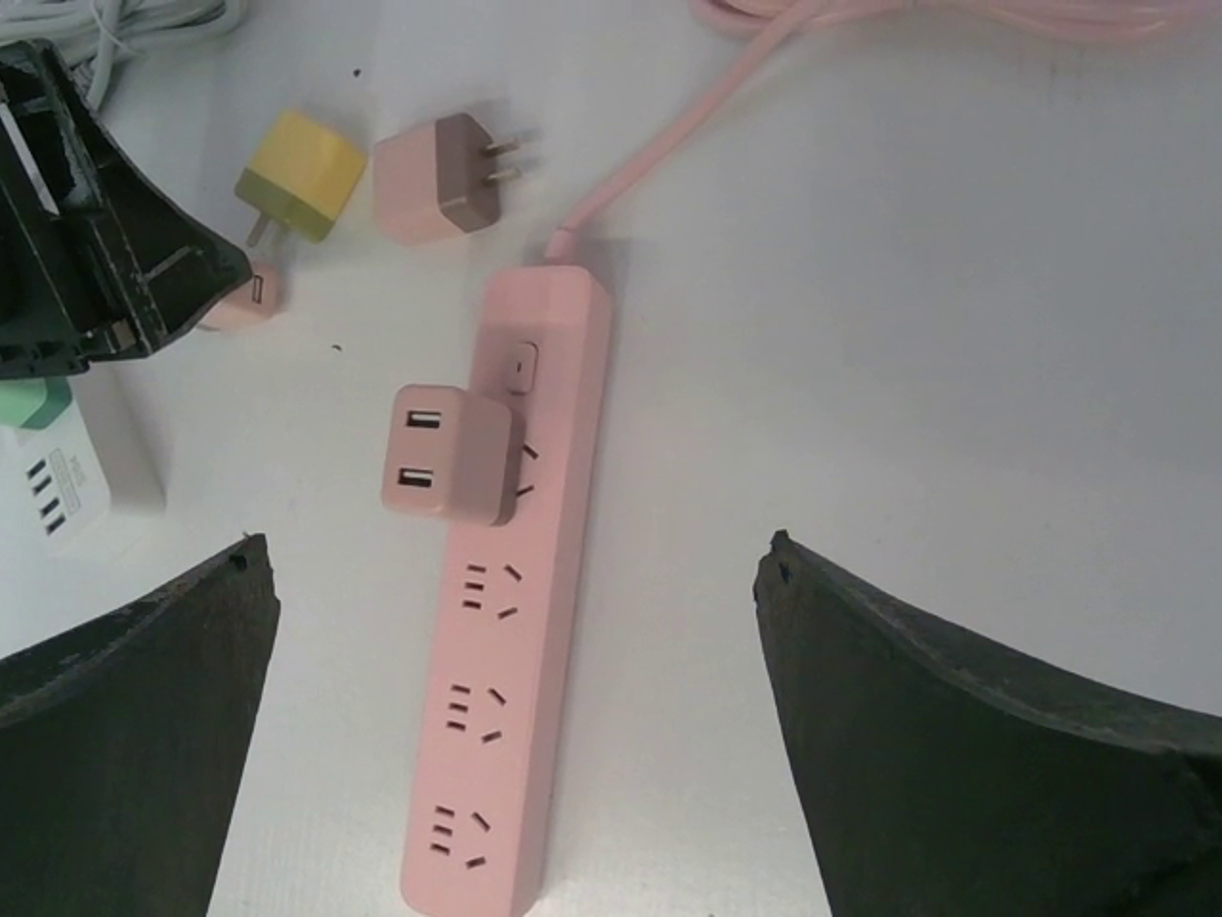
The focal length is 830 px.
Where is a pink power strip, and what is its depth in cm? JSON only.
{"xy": [503, 765], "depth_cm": 27.5}
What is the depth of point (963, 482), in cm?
25.6
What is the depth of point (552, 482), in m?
0.28
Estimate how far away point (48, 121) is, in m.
0.25
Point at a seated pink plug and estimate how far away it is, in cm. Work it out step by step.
Position in the image: (451, 453)
Opposite edges: (444, 519), (462, 390)
Size in pixels = √((462 − 444)² + (519 − 390)²) = 130 px
Actual size ≈ 3.9 cm
Depth = focal length × actual size / size in pixels = 830 × 3.9 / 130 = 24.9 cm
